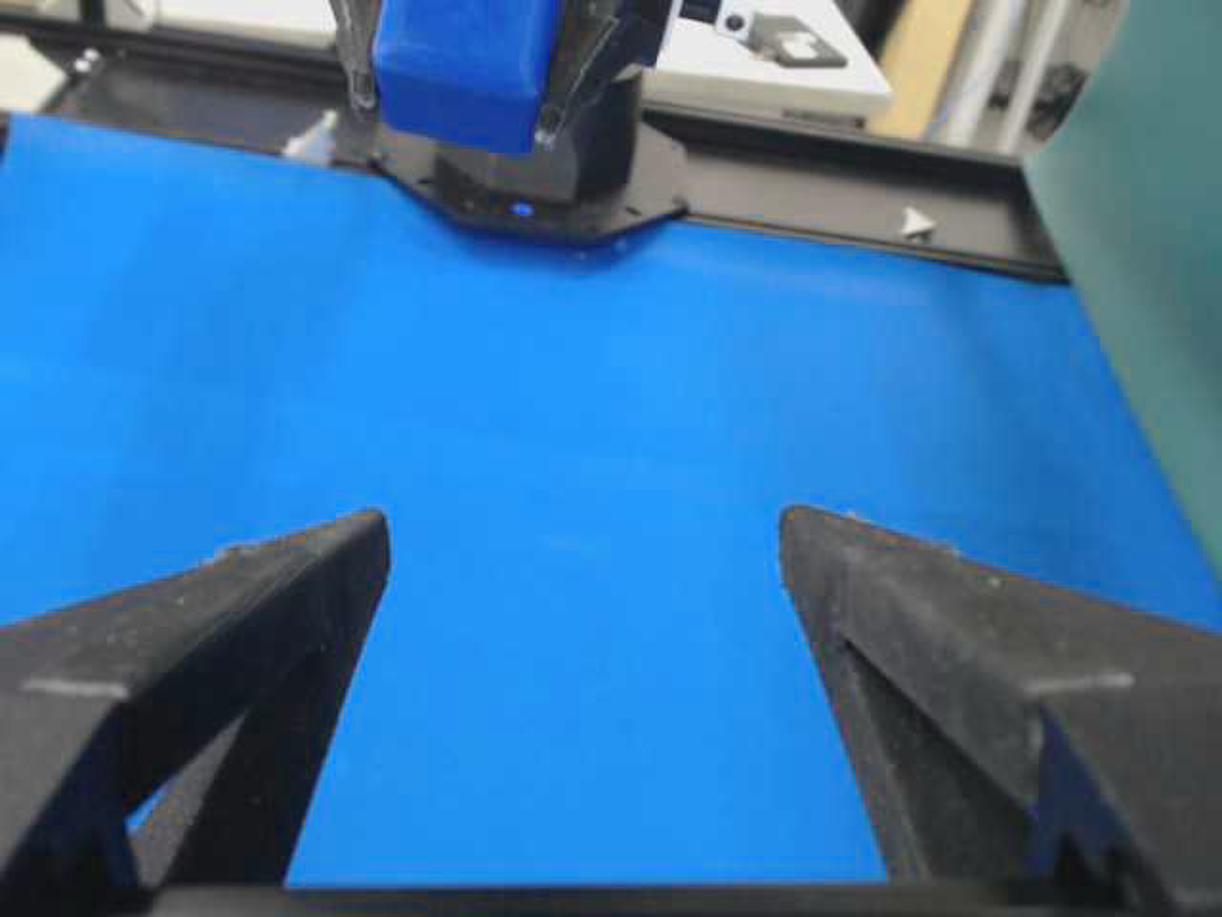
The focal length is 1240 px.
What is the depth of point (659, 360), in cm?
66.5
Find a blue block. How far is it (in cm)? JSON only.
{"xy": [461, 65], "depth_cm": 27.5}
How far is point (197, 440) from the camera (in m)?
0.550
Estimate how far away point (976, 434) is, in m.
0.663
